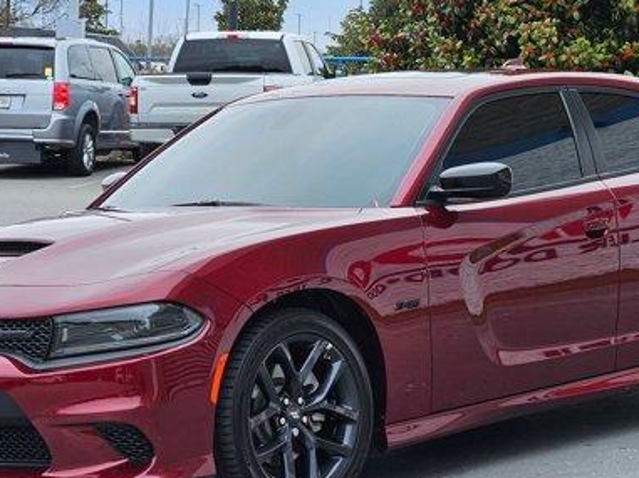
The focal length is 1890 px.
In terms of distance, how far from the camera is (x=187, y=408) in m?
5.81

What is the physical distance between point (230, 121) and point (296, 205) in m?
1.02

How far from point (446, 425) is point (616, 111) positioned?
1807mm

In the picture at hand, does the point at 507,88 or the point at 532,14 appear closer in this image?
the point at 507,88

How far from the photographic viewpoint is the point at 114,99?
26532 mm

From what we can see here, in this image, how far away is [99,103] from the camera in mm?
25863

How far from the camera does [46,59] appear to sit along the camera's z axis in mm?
24688

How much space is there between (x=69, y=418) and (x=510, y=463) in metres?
2.01

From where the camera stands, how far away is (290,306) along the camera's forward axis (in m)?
6.20

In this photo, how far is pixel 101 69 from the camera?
26.4 meters

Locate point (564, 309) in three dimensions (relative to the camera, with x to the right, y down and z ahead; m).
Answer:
(0.91, 0.26, 7.02)

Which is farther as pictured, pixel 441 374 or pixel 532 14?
pixel 532 14

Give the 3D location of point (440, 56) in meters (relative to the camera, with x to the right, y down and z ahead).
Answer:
(1.23, -1.87, 19.27)

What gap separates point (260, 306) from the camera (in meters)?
6.00

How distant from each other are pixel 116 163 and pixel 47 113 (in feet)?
16.3

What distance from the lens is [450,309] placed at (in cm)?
657

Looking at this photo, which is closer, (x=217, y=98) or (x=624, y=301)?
(x=624, y=301)

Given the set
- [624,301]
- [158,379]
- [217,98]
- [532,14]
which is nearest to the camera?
[158,379]

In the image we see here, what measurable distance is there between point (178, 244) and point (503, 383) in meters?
1.42

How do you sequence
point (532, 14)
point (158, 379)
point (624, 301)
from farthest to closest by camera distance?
1. point (532, 14)
2. point (624, 301)
3. point (158, 379)

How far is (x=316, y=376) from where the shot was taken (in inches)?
245

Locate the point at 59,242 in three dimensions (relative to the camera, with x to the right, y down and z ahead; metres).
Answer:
(-0.85, 0.01, 6.20)

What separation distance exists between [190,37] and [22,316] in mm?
17815
